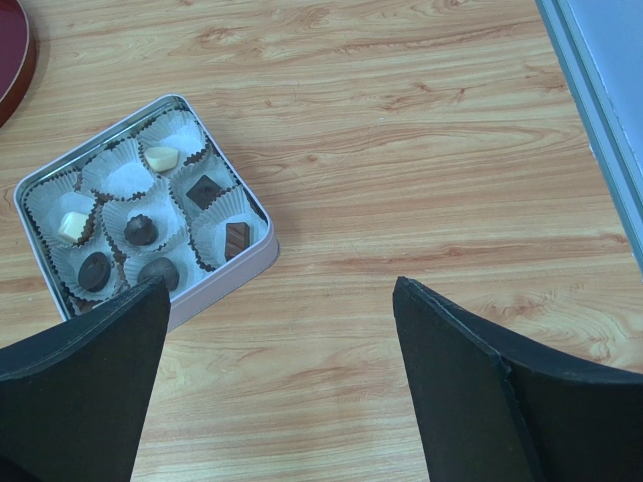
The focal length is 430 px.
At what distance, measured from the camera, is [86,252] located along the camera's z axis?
1.244 feet

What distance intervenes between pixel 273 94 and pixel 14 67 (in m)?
0.33

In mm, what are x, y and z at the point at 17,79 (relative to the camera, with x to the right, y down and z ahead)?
(-345, -185, 457)

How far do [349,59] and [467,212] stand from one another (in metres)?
0.21

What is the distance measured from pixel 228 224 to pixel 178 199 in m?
0.05

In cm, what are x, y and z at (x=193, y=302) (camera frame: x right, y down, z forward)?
(-10.7, 5.1, 35.2)

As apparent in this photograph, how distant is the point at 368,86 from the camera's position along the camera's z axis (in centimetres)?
46.2

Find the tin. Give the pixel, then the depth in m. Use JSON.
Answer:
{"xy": [232, 286], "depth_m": 0.372}

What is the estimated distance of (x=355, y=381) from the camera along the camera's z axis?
0.36m

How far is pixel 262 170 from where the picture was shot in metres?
0.43

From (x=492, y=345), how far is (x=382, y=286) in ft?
0.97

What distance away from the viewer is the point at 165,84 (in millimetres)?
474

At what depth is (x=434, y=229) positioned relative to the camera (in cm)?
40.2

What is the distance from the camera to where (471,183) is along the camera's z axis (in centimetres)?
41.8

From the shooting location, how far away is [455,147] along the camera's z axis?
0.43 m

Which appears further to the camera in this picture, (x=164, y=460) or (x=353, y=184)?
(x=353, y=184)

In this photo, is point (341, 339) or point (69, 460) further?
point (341, 339)

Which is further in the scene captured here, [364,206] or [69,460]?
[364,206]
